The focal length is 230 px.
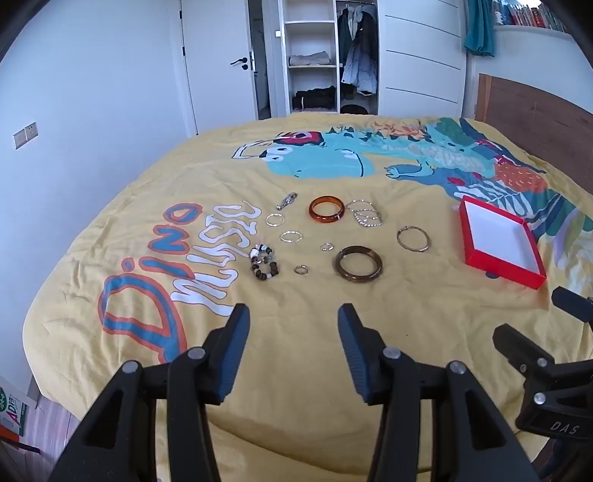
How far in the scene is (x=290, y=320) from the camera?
0.284m

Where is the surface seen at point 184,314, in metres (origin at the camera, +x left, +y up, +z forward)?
(0.154, -0.101, 0.282)

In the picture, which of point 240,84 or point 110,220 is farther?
point 240,84

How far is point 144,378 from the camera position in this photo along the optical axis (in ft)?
0.199

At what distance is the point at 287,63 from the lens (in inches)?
50.14

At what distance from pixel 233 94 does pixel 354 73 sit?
3.367ft

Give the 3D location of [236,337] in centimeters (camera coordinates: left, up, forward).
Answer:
(2.6, -4.1, 9.1)

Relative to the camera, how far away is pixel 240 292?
12.37 inches

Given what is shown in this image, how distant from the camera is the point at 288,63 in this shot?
130.2 centimetres

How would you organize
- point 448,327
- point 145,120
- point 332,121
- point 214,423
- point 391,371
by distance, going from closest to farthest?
point 391,371 < point 214,423 < point 448,327 < point 332,121 < point 145,120

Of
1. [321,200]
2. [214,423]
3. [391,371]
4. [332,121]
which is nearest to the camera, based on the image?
[391,371]

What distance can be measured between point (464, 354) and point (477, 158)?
0.881 metres

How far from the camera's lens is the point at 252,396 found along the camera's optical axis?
0.209 meters

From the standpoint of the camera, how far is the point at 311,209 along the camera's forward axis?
47.6 centimetres

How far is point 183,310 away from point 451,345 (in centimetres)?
36.9

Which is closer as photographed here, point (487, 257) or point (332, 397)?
point (332, 397)

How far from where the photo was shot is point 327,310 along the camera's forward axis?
0.293m

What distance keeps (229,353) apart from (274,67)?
1.810 meters

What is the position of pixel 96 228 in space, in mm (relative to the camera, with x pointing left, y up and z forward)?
(586, 44, 495)

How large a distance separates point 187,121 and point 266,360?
254.3 cm

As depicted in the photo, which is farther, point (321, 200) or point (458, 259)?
point (321, 200)

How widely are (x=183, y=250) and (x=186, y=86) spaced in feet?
7.557

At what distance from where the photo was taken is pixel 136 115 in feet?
4.395
